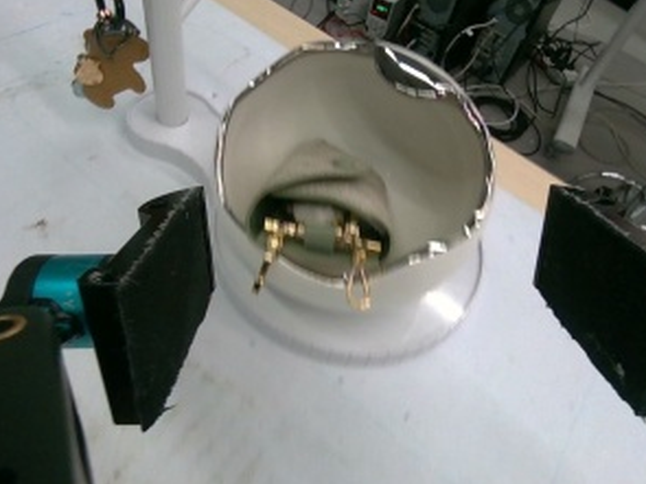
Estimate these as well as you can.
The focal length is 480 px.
Operator: Estimate the distance from the camera to the surface at 36,450.
1: 3.0 centimetres
2: 4.9 centimetres
Robot: 2: 4.9 centimetres
Operator: Say the depth of the surface at 574,3.
1: 94.9 centimetres
2: 200.2 centimetres
3: 422.3 centimetres
4: 891.1 centimetres
Robot: 2: 200.2 centimetres
Operator: Looking at this photo, is the surface at 557,336 or the surface at 393,29 farther from where the picture was taken?
1: the surface at 557,336
2: the surface at 393,29
Robot: 2: the surface at 393,29
Operator: Compute the depth of the surface at 200,150 in camera coordinates.
1: 20.9 centimetres
2: 30.6 centimetres
Robot: 2: 30.6 centimetres
